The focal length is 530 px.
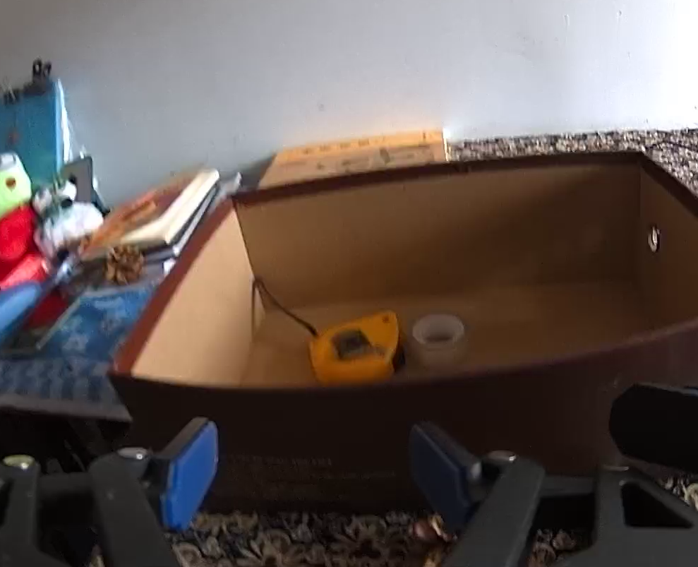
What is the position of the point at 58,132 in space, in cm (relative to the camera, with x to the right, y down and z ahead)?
(-49.4, -26.6, 78.0)

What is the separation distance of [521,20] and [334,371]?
0.603 metres

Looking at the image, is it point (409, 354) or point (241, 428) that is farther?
point (409, 354)

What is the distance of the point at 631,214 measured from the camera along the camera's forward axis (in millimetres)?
380

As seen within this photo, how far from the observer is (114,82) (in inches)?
31.06

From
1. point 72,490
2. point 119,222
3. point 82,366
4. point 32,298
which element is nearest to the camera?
point 72,490

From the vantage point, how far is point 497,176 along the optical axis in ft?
1.253

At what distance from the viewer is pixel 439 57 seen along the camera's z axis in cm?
71.7

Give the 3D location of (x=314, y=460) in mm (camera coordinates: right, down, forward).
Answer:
(-15, 82, 233)

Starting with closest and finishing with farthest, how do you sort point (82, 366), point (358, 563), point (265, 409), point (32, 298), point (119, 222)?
point (265, 409) → point (358, 563) → point (82, 366) → point (32, 298) → point (119, 222)

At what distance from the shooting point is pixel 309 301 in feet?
1.460

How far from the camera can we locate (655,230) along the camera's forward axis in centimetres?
34.3

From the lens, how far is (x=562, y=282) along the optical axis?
42.0 cm

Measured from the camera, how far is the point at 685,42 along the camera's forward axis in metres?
0.626

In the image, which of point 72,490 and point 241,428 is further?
point 241,428

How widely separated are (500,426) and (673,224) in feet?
0.699

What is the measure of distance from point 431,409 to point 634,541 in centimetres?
14.0

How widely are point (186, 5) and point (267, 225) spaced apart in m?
0.528

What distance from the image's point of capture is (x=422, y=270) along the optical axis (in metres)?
0.426

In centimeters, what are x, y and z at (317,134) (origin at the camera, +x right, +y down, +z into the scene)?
(-4.7, -23.5, 80.6)

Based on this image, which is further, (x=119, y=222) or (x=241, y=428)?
(x=119, y=222)

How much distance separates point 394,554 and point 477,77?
67.3 cm

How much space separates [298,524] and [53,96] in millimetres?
831
